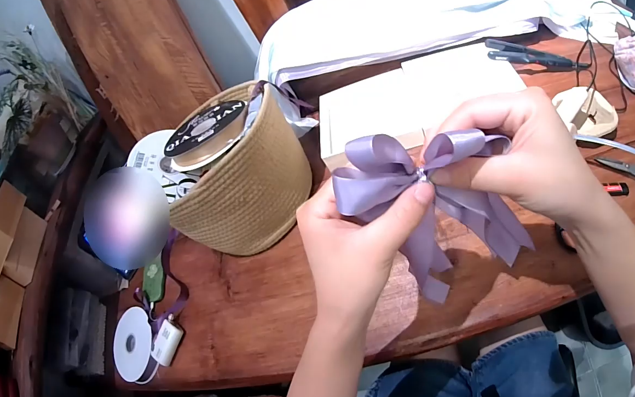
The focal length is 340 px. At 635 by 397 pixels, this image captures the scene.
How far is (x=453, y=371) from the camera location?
0.554m

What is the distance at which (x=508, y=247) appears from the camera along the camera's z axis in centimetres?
30.1

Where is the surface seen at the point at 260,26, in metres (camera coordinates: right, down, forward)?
(-0.153, -0.411, 0.731)

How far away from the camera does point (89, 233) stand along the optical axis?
930 mm

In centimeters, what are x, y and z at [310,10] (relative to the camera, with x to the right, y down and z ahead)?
(-3.4, -40.9, 65.6)

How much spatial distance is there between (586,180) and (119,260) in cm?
100.5

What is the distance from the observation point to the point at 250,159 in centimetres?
47.2

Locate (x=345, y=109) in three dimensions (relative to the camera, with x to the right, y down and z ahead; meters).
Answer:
(0.052, -0.178, 0.661)

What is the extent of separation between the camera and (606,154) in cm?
37.7

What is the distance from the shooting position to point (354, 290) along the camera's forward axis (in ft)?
0.690

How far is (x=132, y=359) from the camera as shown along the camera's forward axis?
1.934 feet

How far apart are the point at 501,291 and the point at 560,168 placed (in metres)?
0.270

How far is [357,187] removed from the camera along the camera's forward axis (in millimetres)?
201

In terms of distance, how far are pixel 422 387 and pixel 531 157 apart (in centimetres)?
54.7

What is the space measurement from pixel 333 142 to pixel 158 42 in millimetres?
422

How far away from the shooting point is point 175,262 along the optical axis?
71.0 centimetres

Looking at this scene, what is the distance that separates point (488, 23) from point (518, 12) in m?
0.073
